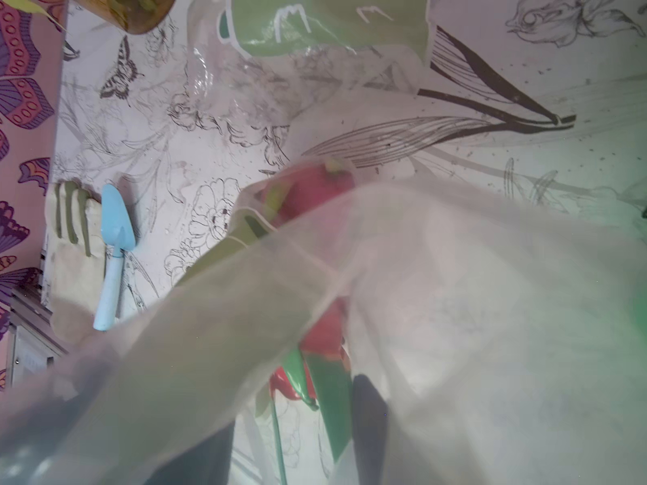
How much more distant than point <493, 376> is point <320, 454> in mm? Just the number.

54

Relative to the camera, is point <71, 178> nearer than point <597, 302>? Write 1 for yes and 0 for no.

0

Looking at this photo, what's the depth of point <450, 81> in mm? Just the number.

253

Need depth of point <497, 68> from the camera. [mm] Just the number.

243

